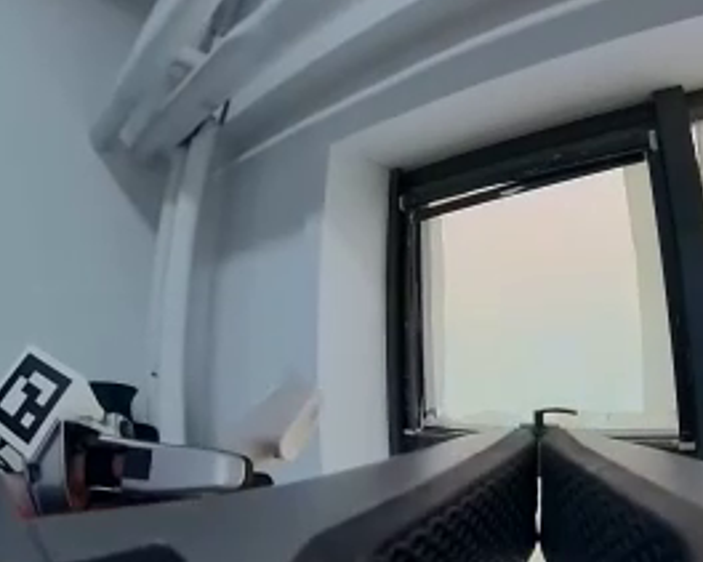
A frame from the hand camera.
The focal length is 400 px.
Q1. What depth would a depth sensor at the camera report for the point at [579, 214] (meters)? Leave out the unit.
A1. 0.932

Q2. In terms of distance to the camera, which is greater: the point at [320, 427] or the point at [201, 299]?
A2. point at [201, 299]

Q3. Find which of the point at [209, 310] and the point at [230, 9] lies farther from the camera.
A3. point at [209, 310]

